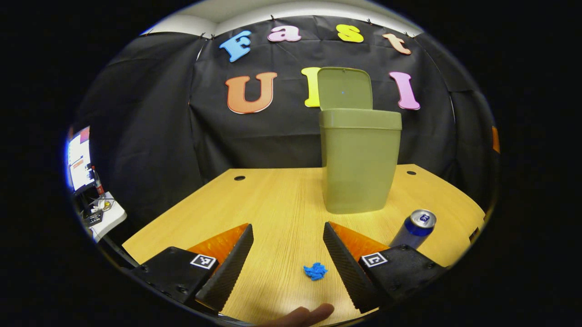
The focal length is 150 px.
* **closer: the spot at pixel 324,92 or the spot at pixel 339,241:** spot at pixel 339,241
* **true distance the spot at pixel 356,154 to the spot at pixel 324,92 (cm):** 26.9
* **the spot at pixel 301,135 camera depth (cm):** 72.9
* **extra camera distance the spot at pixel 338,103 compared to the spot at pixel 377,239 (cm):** 17.5
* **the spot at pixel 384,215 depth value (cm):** 29.7
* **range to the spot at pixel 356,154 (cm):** 27.5
